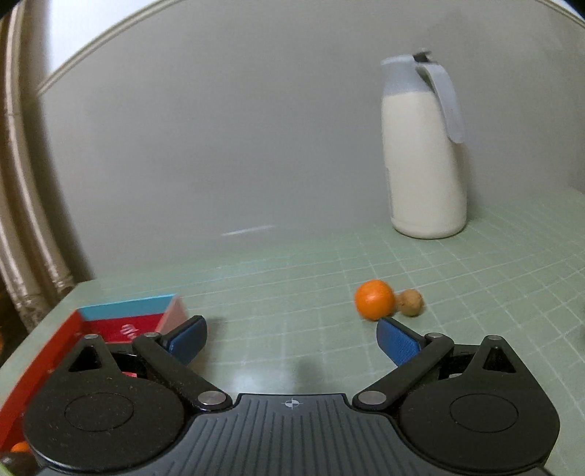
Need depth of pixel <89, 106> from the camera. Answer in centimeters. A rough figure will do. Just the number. 42
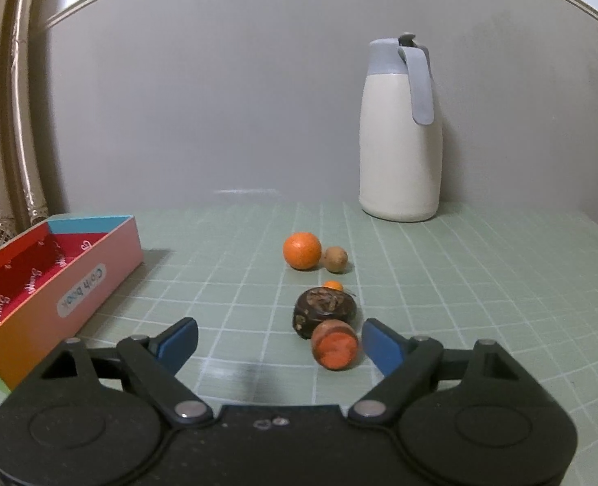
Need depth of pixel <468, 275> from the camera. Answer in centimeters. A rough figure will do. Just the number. 29
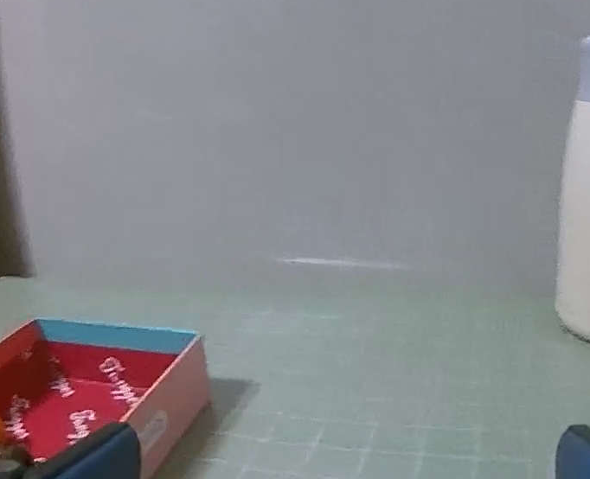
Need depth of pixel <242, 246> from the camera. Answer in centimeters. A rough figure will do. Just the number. 78
